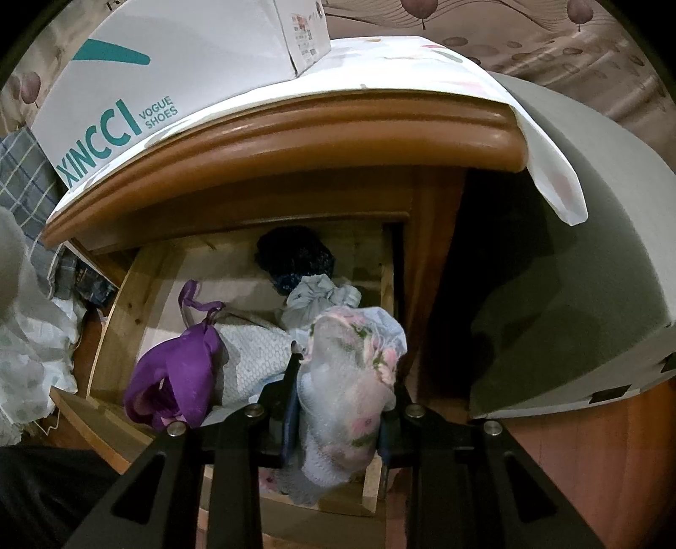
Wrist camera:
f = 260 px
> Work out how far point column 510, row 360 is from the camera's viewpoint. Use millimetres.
223 millimeters.
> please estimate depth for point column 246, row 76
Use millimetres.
105 millimeters.
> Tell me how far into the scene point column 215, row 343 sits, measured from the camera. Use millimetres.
200 millimeters.
